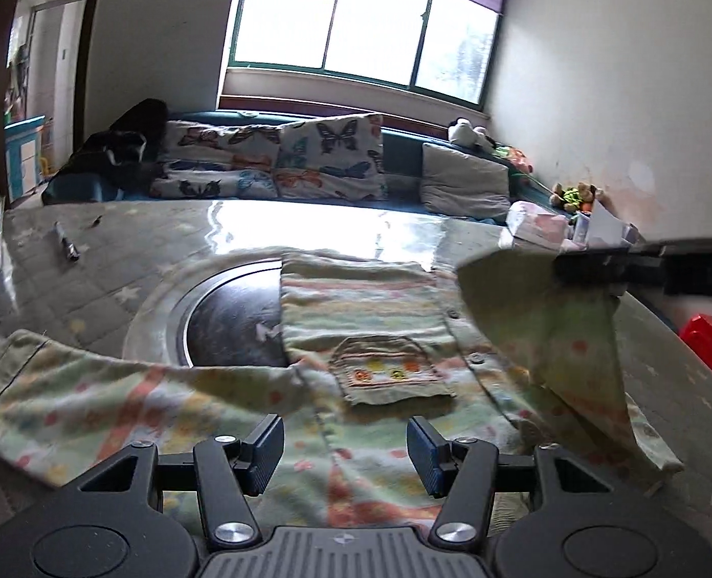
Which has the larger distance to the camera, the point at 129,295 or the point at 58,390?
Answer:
The point at 129,295, by depth.
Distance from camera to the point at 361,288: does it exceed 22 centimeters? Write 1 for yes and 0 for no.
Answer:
1
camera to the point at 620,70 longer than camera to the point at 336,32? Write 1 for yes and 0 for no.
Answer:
0
